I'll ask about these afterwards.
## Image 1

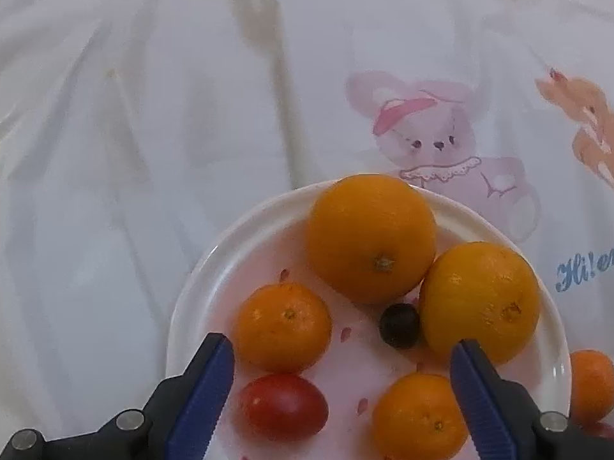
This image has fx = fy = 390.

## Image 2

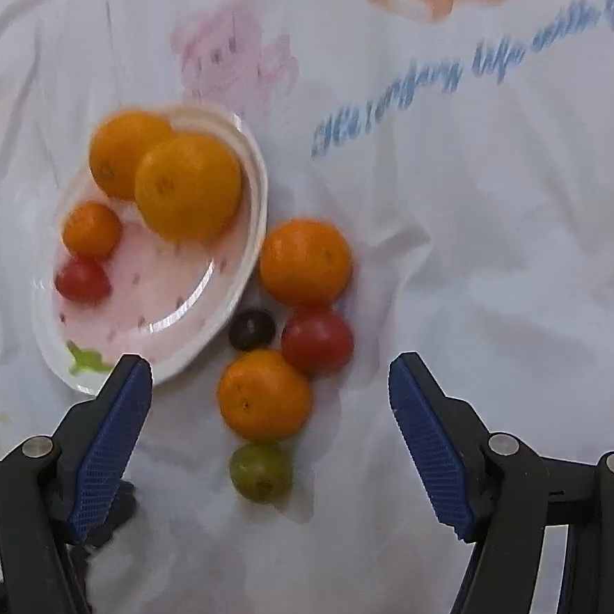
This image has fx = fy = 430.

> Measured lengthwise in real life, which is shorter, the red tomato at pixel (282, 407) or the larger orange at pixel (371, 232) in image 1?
The red tomato.
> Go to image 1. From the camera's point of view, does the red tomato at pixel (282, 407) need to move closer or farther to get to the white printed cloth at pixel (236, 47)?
Farther.
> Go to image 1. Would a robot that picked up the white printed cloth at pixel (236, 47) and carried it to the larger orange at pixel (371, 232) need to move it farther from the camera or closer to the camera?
Closer.
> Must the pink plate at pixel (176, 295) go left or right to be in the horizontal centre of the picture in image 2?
Right.
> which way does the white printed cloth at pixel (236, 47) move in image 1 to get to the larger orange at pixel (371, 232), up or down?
Down.
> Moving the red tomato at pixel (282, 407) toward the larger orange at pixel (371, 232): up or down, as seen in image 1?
Up.
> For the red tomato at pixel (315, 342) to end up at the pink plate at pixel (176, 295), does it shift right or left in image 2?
Left.
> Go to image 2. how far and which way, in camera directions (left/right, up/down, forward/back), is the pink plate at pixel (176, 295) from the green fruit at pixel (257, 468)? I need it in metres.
Left 0.051 m / up 0.071 m / forward 0.078 m.
